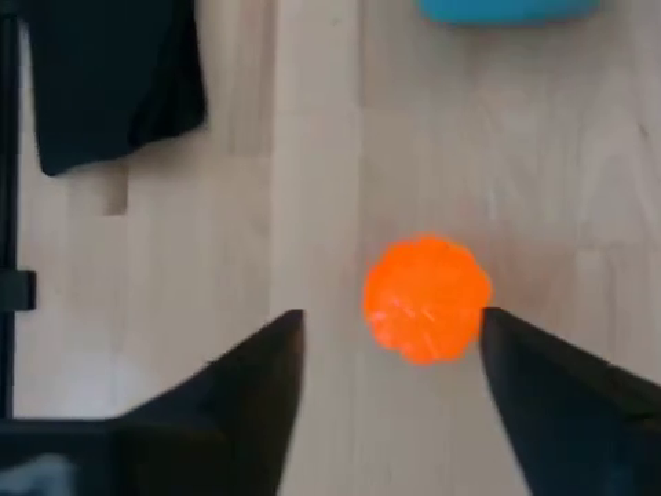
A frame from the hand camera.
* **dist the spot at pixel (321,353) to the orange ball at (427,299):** 75 mm
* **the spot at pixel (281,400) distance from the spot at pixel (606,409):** 52 mm
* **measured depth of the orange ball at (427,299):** 165 mm
